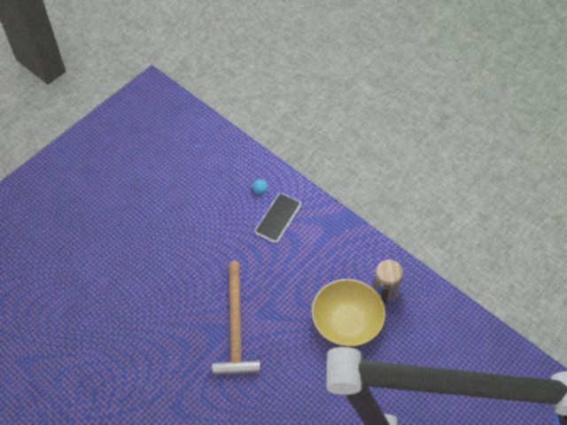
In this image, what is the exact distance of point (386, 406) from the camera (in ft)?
6.262

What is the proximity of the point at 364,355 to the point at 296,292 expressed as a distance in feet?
0.761

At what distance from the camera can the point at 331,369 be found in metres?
1.435

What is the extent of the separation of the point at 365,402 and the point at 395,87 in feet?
7.144

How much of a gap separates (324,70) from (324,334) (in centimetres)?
182.0

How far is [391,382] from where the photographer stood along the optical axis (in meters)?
1.450

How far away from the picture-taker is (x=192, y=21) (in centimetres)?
369.3

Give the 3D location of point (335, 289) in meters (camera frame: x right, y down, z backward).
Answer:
(0.128, 0.189, -2.036)

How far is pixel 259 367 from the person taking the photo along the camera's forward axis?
193.1 cm

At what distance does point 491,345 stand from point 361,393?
0.608 metres

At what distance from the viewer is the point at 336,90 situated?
3487 mm

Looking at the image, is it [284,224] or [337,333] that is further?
[284,224]

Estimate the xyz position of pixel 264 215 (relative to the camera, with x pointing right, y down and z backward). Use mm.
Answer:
(-50, 8, -2171)

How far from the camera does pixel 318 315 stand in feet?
6.572

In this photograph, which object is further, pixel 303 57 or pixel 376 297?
pixel 303 57

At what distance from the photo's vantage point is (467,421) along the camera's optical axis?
1892 mm

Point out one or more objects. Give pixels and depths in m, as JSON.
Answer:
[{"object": "jar", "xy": [387, 280], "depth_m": 1.962}, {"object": "bowl", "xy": [348, 312], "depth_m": 2.028}]
